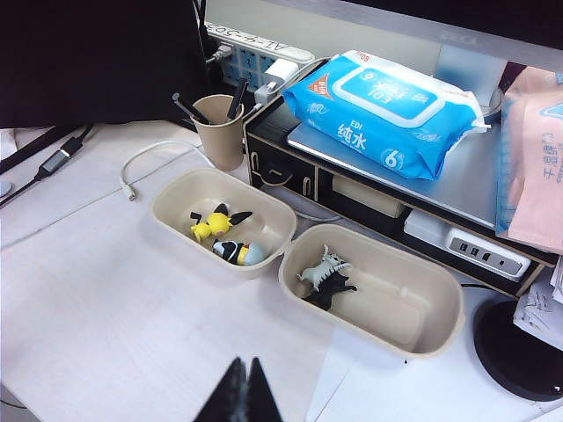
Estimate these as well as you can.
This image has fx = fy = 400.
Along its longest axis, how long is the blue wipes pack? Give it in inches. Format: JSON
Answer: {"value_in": 7.4}
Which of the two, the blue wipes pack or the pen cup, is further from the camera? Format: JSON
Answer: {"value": "pen cup"}
